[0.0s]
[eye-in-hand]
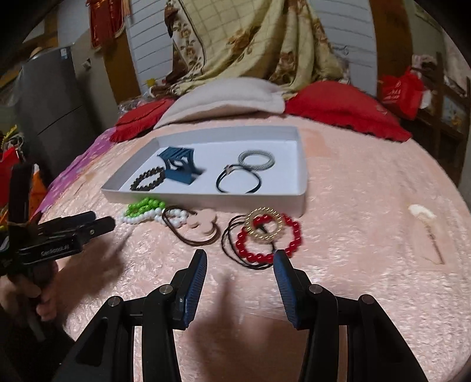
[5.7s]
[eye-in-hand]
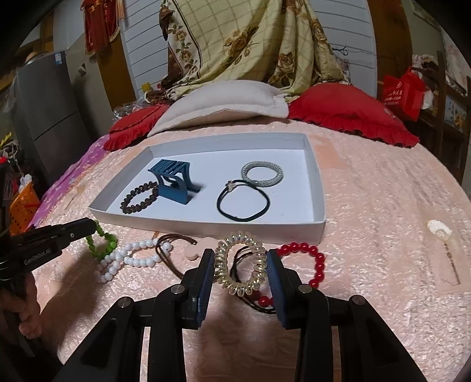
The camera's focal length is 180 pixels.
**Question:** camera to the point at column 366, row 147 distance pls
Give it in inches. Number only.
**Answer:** 11.5

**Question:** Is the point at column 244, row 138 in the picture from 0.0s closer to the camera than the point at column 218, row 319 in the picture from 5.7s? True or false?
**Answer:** false

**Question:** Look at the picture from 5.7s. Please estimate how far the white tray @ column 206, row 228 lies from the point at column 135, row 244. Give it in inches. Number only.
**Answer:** 3.6

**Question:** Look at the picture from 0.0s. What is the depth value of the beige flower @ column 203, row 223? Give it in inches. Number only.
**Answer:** 8.0

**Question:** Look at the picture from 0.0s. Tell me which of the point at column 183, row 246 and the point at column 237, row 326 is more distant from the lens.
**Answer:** point at column 183, row 246

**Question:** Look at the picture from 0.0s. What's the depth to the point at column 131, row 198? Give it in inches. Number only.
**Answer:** 9.8

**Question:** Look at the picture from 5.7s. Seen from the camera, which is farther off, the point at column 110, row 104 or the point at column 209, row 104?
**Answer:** point at column 110, row 104

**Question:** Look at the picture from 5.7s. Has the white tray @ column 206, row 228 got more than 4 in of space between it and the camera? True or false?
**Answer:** true

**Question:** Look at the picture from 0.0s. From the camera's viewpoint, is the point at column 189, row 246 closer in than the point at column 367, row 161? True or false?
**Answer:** true

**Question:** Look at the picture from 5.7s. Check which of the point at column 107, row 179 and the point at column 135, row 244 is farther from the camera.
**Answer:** point at column 107, row 179

